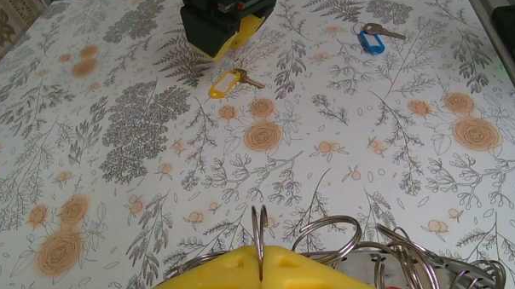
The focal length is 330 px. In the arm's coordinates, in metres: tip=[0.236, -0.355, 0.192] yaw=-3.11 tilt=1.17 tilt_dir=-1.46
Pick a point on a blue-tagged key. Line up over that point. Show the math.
Blue-tagged key: pixel (371, 40)
Going straight down, the gripper lands: below the image
Error right in the image ≈ 0.114 m
Error up in the image ≈ 0.328 m
Image right, in the arm's axes = (cos(yaw), sin(yaw)) = (cos(-3.11), sin(-3.11)) = (-1.000, -0.032)
Image up, in the arm's axes = (-sin(yaw), cos(yaw)) = (0.032, -1.000)
Move = error right * image right + error up * image up = 0.114 * (-1.000, -0.032) + 0.328 * (0.032, -1.000) = (-0.104, -0.332) m
Goal = tip + move = (0.236, -0.355) + (-0.104, -0.332) = (0.132, -0.687) m
Distance to move = sqrt((-0.104)^2 + (-0.332)^2) = 0.348 m
Lined up already (within 0.02 m)? 0.348 >= 0.02, so no
